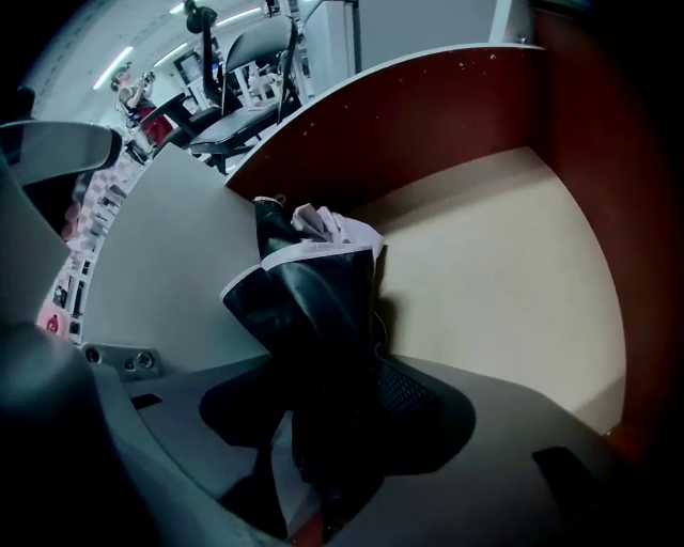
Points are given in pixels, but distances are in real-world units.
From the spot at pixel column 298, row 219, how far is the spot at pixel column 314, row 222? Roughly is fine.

~1 centimetre

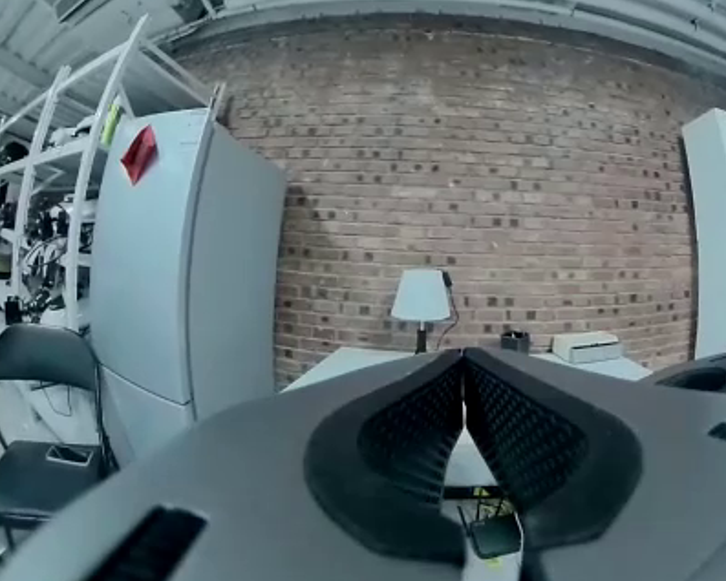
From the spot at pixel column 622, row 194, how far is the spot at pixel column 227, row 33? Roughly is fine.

~255 centimetres

